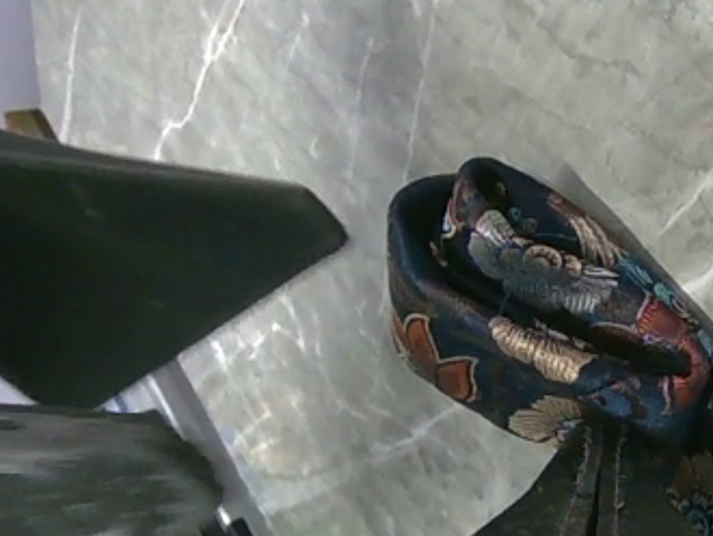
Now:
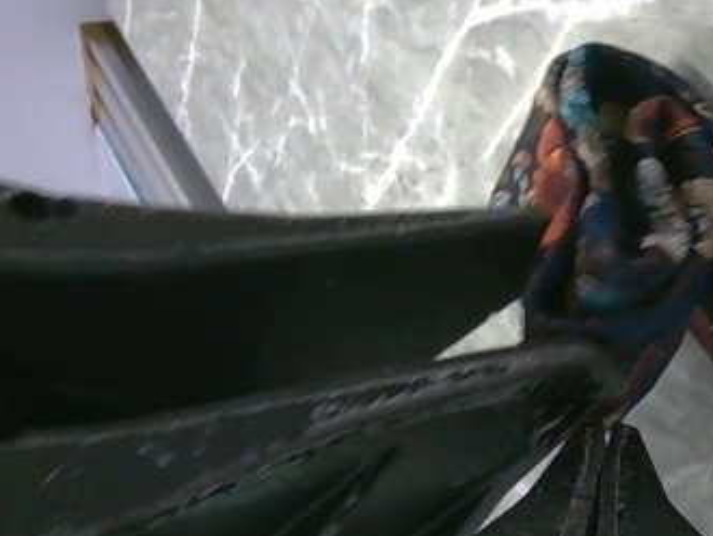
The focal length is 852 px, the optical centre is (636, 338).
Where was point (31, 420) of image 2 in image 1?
out of view
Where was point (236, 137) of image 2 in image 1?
hidden
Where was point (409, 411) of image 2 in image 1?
moved
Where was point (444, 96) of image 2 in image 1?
hidden
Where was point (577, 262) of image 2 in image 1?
moved
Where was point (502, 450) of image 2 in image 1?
moved
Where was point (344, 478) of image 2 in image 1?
moved
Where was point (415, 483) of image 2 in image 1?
moved
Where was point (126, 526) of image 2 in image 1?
moved
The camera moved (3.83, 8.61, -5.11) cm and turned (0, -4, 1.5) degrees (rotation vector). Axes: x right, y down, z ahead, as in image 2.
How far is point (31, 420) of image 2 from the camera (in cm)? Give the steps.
Match in image 1: out of view, so can't triangulate
Depth ≈ 13.3 cm
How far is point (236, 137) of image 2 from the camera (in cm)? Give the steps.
Match in image 1: hidden, so can't triangulate
Depth ≈ 39.6 cm
